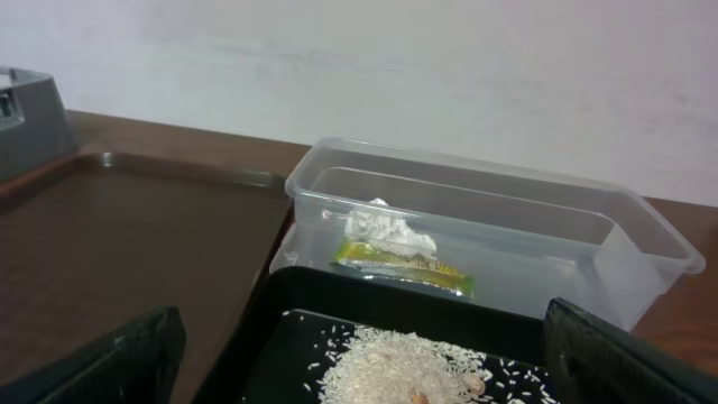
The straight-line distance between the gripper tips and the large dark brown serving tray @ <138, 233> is 36.3 centimetres.
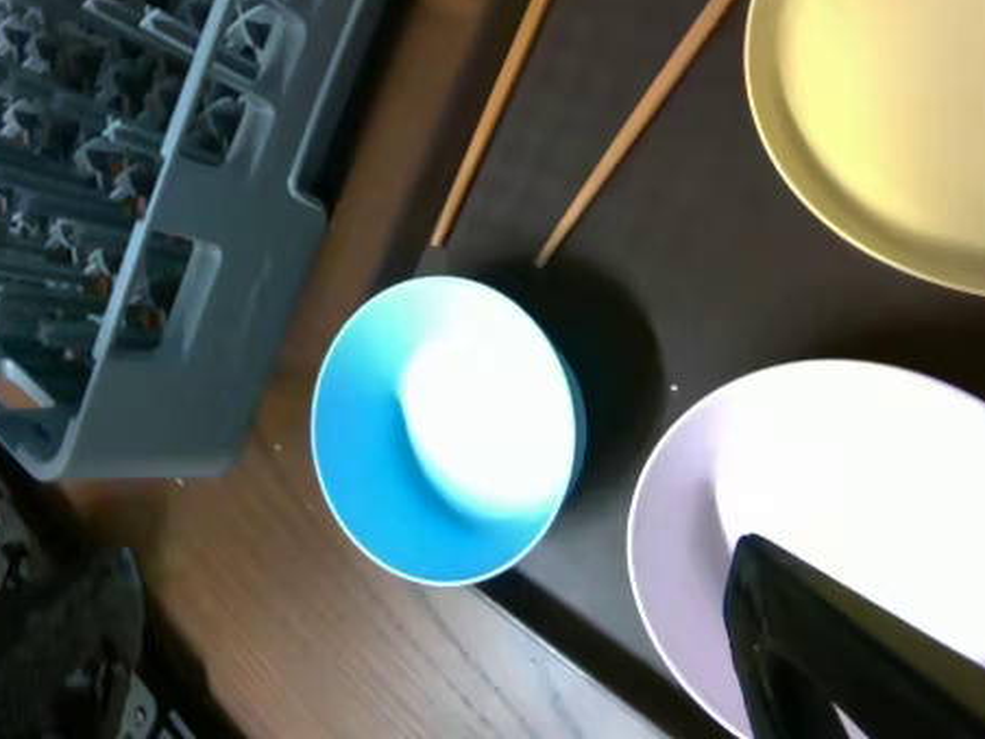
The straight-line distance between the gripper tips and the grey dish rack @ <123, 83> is 44.9 centimetres.
